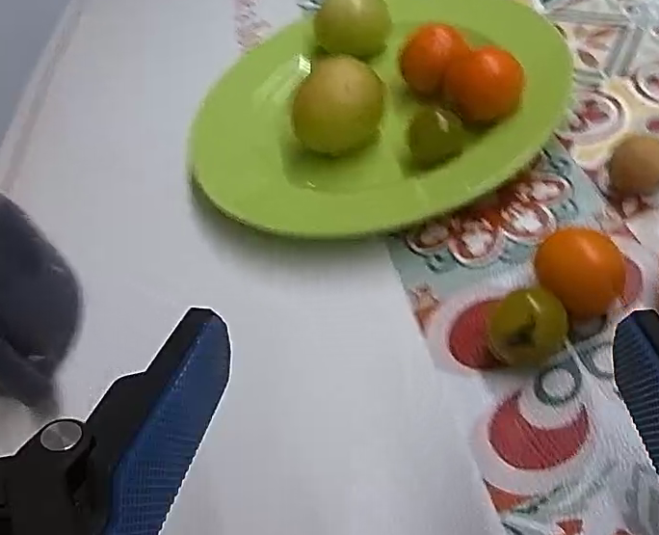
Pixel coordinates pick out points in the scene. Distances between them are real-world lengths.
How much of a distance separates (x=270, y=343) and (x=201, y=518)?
0.269ft

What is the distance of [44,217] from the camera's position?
0.375 meters

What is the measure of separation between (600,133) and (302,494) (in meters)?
0.219

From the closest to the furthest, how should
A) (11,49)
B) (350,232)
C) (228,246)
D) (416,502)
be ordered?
(416,502)
(350,232)
(228,246)
(11,49)

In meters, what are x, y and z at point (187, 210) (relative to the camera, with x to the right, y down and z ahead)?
(-0.081, -0.030, 0.331)

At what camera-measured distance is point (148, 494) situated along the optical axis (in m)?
0.085

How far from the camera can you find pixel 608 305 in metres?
0.202

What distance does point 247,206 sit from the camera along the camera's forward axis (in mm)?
287

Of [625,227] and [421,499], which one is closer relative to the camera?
[421,499]

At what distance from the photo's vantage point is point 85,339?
29.4 centimetres

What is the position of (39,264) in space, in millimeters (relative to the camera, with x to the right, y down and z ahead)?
(-145, 4, 272)

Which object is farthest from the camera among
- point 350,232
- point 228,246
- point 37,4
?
point 37,4

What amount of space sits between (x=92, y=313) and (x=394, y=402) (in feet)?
0.571

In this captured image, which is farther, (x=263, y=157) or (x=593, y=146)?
(x=263, y=157)

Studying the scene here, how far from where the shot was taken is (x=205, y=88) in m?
0.414

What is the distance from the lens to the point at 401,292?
0.829ft

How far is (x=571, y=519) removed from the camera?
17.3 centimetres

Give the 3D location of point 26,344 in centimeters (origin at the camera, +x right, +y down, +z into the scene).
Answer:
(-14.9, 4.3, 26.4)

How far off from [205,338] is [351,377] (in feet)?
0.425

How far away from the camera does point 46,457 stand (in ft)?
0.258

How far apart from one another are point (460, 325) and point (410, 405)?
0.039 meters

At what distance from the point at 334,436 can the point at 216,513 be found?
0.057 meters

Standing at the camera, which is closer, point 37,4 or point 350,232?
point 350,232
